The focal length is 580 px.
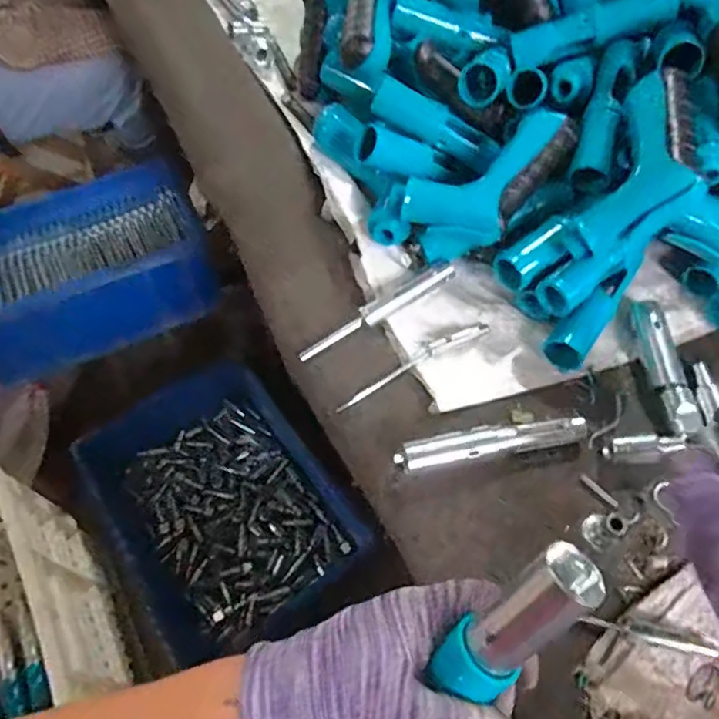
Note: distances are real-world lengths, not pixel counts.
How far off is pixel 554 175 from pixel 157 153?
0.863 meters

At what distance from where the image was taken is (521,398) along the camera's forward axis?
42.4cm

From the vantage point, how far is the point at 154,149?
1068 millimetres

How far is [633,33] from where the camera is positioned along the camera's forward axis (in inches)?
17.88

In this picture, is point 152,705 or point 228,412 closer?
point 152,705

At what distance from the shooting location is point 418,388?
0.423 meters

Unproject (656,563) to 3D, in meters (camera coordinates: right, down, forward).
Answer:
(0.185, 0.127, 0.365)

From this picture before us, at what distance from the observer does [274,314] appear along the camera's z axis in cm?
47.0

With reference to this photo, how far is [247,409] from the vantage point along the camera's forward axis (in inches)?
40.87

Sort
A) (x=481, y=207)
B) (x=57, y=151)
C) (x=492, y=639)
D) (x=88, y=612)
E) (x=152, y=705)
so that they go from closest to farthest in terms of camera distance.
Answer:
(x=492, y=639), (x=152, y=705), (x=481, y=207), (x=88, y=612), (x=57, y=151)

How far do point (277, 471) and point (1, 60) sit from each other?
0.789 meters

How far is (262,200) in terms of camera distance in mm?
505

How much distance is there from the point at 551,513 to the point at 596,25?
374 millimetres

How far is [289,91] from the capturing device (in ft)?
1.905

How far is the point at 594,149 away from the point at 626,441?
21.0 centimetres

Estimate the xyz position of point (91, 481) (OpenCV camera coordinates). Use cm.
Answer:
(-41.4, 18.8, 89.0)

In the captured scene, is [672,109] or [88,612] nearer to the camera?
[672,109]

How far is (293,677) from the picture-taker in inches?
10.00

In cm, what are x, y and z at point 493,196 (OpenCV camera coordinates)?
(9.6, -11.7, 41.9)

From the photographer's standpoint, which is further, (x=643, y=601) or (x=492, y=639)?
(x=643, y=601)

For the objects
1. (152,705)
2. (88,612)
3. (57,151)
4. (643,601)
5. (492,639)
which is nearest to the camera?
(492,639)

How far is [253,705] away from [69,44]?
1.052 metres

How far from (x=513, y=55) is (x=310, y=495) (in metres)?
0.703
